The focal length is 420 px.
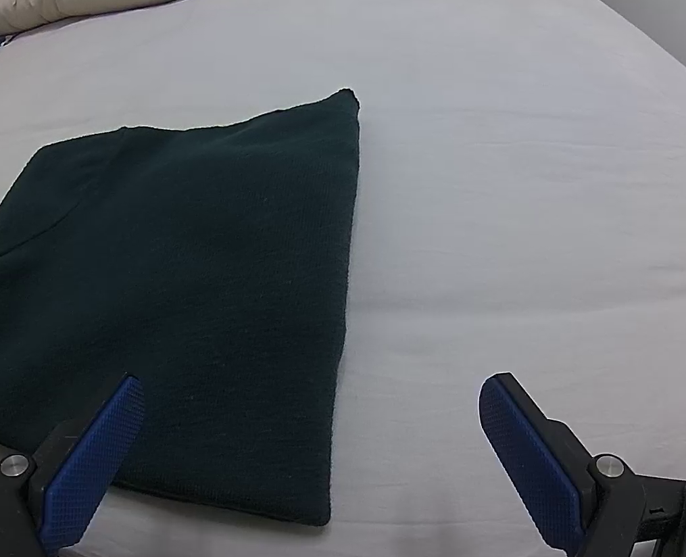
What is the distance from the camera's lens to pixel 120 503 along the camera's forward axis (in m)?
0.17

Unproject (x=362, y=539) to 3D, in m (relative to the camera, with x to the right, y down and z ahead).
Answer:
(0.011, 0.122, 0.169)

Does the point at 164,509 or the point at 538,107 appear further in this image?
the point at 538,107

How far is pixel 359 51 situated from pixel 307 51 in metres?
0.06

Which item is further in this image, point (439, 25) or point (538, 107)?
point (439, 25)

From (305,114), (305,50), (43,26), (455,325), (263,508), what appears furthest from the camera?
(43,26)

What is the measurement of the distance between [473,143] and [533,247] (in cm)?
11.3

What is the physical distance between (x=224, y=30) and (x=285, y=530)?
0.58 metres

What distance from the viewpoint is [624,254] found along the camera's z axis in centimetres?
26.1

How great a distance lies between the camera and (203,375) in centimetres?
19.3

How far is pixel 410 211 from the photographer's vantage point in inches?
11.03

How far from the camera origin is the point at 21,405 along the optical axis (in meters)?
0.17

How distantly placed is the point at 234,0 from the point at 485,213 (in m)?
0.59

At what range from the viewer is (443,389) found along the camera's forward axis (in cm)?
21.1

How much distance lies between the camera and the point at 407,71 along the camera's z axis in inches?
15.82

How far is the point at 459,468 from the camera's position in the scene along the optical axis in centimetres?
18.7

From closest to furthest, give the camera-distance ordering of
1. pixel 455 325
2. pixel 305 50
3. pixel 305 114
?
pixel 455 325 → pixel 305 114 → pixel 305 50

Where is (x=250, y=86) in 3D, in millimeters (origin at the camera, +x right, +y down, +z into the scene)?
(-92, -193, 384)

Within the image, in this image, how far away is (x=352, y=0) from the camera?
56.7cm

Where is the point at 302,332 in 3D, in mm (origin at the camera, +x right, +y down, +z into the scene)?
(-20, 27, 209)

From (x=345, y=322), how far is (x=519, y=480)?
0.495 ft

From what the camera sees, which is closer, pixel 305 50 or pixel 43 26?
pixel 305 50

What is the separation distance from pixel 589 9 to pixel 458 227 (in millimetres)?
791
